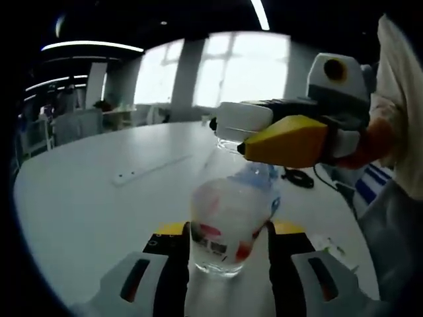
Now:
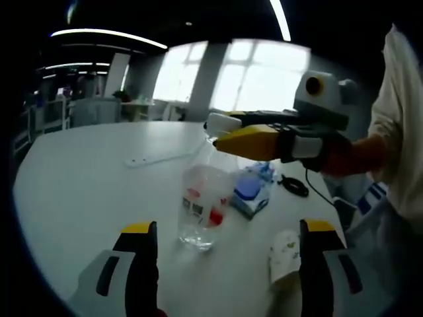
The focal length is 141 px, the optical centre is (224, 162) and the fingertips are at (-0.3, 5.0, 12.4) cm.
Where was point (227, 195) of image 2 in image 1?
[259, 224]
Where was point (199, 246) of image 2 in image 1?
[223, 271]
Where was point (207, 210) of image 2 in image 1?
[233, 247]
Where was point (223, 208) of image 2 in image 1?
[254, 239]
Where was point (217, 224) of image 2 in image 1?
[245, 258]
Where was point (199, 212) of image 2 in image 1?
[221, 251]
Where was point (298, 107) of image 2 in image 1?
[315, 94]
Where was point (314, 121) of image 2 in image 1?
[340, 110]
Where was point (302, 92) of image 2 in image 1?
[321, 77]
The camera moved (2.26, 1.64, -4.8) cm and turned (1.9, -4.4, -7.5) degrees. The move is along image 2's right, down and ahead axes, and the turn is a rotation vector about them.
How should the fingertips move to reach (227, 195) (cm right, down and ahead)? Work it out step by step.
In image 1: (259, 224)
Lens distortion: too large to triangulate
Depth ≈ 13.3 cm
Right of the camera = (x − centre x) × depth / focal length = (227 − 224) × 13.3 / 141 = 0.3 cm
Down from the camera = (y − centre y) × depth / focal length = (195 − 162) × 13.3 / 141 = 3.1 cm
Offset = (right, down, depth) − fingertips = (0.3, 3.1, 13.3) − (-0.3, 5.0, 12.4) = (0.6, -1.9, 0.9) cm
Between the fingers? no
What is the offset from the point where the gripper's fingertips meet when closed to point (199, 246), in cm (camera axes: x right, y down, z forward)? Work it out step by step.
In image 1: (223, 271)
Lens distortion: too large to triangulate
Depth ≈ 16.0 cm
Right of the camera ≈ -3.4 cm
Down from the camera ≈ 11.0 cm
Offset = (right, down, depth) − fingertips = (-3.4, 11.0, 16.0) − (-0.3, 5.0, 12.4) = (-3.1, 6.0, 3.6) cm
Between the fingers? no
